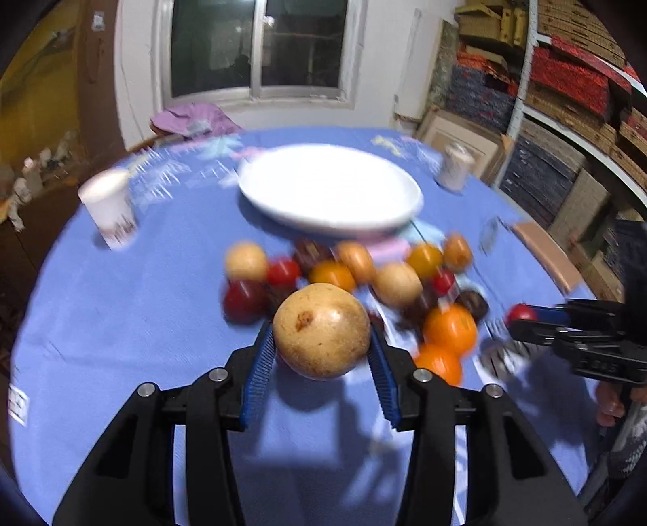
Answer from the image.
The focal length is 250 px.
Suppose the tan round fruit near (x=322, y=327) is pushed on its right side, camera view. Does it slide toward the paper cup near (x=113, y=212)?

yes

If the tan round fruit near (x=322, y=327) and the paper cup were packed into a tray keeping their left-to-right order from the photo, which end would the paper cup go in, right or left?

left

